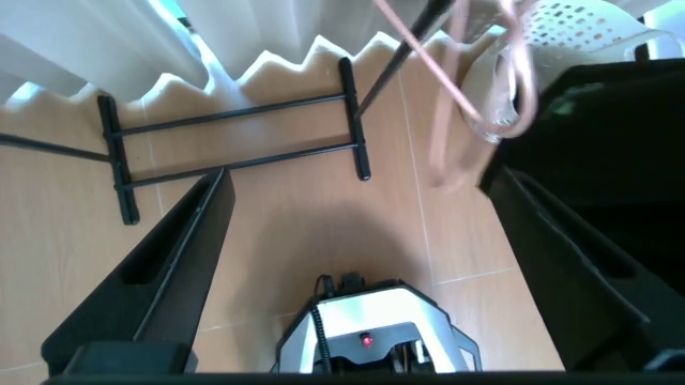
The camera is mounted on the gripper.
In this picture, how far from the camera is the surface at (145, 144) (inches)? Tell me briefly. Depth: 43.0 inches.
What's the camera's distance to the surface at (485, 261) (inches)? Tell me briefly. 47.2 inches, roughly.
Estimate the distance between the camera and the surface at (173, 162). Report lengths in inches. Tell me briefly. Roughly 43.4 inches from the viewpoint.
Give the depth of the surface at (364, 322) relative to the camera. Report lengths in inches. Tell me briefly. That's 35.4 inches.
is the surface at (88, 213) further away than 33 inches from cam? yes
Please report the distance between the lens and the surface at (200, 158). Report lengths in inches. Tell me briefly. The depth is 43.7 inches.
